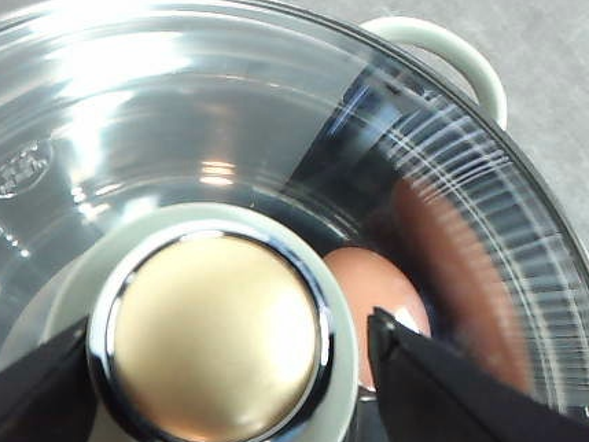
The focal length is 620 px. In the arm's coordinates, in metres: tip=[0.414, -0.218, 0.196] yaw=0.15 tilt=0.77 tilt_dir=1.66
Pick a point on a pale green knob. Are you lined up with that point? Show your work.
Pale green knob: at (216, 336)
Going straight down, the gripper lands at: (236, 332)
Offset right in the picture ~ -0.005 m
Offset up in the picture ~ -0.003 m
Picture right, in the arm's axes = (cos(yaw), sin(yaw)) = (cos(0.15), sin(0.15)) = (0.989, 0.149)
Picture up, in the arm's axes = (-sin(yaw), cos(yaw)) = (-0.149, 0.989)
Move = offset right * picture right + offset up * picture up = -0.005 * (0.989, 0.149) + (-0.003) * (-0.149, 0.989) = (-0.004, -0.004) m
Goal = tip + move = (0.414, -0.218) + (-0.004, -0.004) = (0.410, -0.222) m
Distance to move = sqrt((-0.004)**2 + (-0.004)**2) = 0.006 m
Lined up (within 0.02 m)? 0.006 < 0.02, so yes
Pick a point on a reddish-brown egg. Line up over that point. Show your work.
Reddish-brown egg: at (380, 290)
Going straight down, the gripper lands at: (236, 332)
Offset right in the picture ~ 0.063 m
Offset up in the picture ~ 0.040 m
Picture right, in the arm's axes = (cos(yaw), sin(yaw)) = (cos(0.15), sin(0.15)) = (0.989, 0.149)
Picture up, in the arm's axes = (-sin(yaw), cos(yaw)) = (-0.149, 0.989)
Move = offset right * picture right + offset up * picture up = 0.063 * (0.989, 0.149) + 0.040 * (-0.149, 0.989) = (0.056, 0.049) m
Goal = tip + move = (0.414, -0.218) + (0.056, 0.049) = (0.470, -0.169) m
Distance to move = sqrt(0.056**2 + 0.049**2) = 0.074 m
Lined up to begin with (within 0.02 m)? 0.074 >= 0.02, so no
